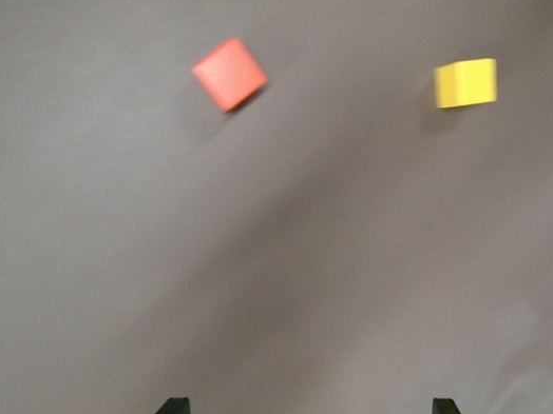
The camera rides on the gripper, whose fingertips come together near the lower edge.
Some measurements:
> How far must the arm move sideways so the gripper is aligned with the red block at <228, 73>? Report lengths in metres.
left by 0.100 m
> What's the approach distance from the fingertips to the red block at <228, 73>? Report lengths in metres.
0.260 m
